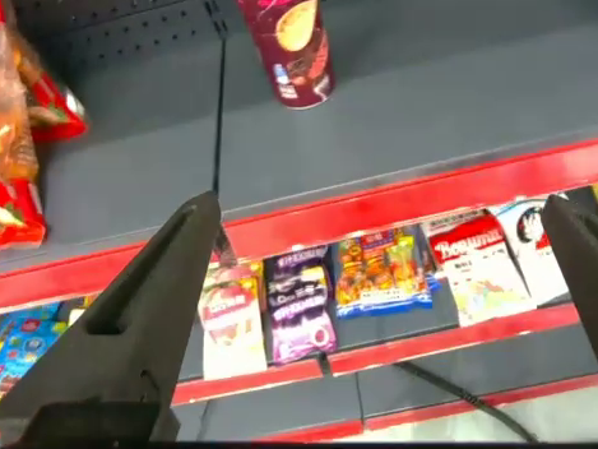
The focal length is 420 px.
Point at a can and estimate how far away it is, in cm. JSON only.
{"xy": [281, 10], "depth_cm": 33.8}
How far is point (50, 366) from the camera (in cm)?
6.9
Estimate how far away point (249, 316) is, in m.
0.73
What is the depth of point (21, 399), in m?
0.06
